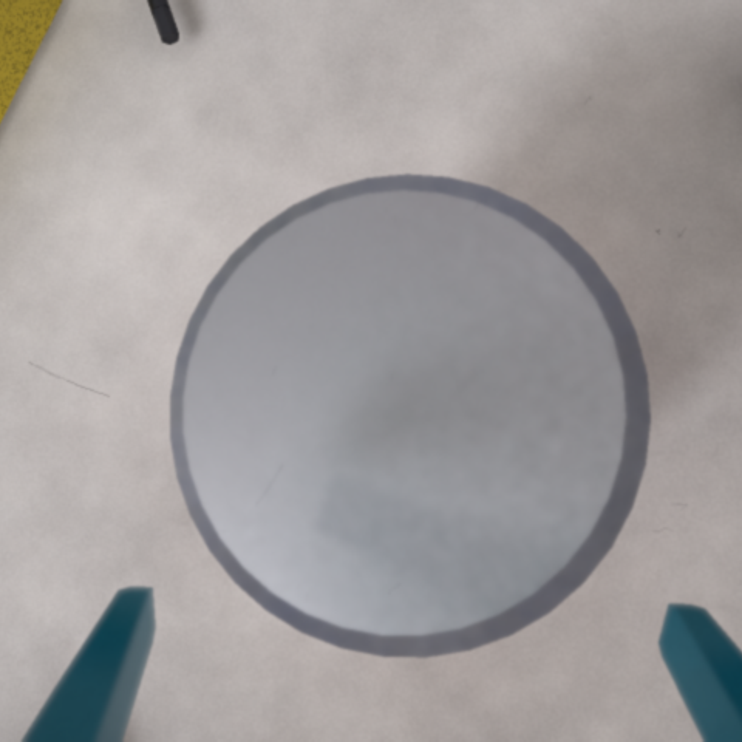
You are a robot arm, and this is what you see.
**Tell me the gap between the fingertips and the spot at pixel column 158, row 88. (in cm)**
Approximately 21.4 centimeters.

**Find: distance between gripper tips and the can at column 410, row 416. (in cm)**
Approximately 3.4 centimeters.

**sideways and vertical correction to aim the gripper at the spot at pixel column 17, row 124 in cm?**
11.7 centimeters to the left and 3.2 centimeters up.

